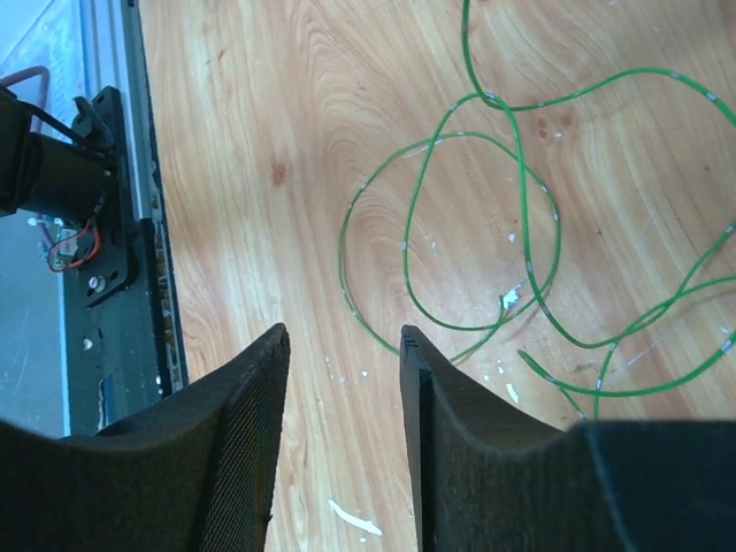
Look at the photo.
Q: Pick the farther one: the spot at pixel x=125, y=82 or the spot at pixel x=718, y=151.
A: The spot at pixel x=125, y=82.
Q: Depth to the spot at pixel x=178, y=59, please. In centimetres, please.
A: Approximately 41.3 centimetres.
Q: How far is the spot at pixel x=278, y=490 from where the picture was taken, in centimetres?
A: Approximately 28.3 centimetres.
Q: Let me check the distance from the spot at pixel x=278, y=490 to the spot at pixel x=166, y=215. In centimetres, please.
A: Approximately 22.7 centimetres.
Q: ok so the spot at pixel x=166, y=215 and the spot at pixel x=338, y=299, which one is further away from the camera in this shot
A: The spot at pixel x=166, y=215.
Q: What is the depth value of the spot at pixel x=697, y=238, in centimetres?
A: Approximately 19.1 centimetres.
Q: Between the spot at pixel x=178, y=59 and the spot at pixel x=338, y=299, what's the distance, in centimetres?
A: Approximately 27.7 centimetres.
